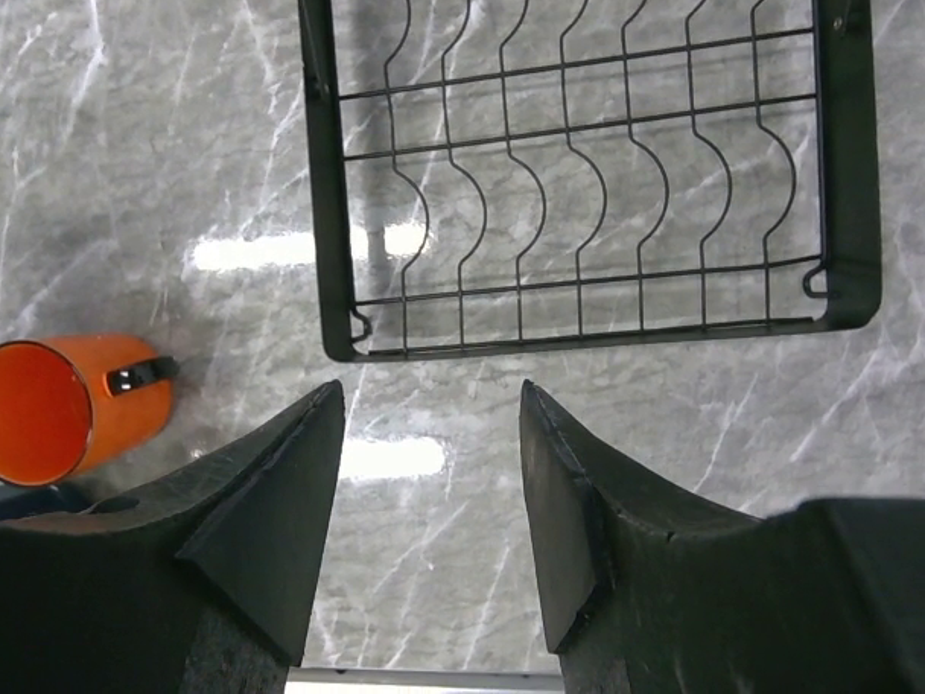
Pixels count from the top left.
Find the left/right offset of the glazed orange mug at (x=47, y=408) relative to the tips of the gripper. Give it in millimetres. Use a full sentence. Answer: Seen from the wrist camera, the glazed orange mug at (x=47, y=408) is offset from the fingertips by 261mm to the left.
How far ahead, along the approach direction, is the glazed orange mug at (x=47, y=408) from the gripper fingers in millimetres? Use a full sentence. Answer: The forward distance from the fingertips along the gripper's pointing direction to the glazed orange mug at (x=47, y=408) is 124mm.
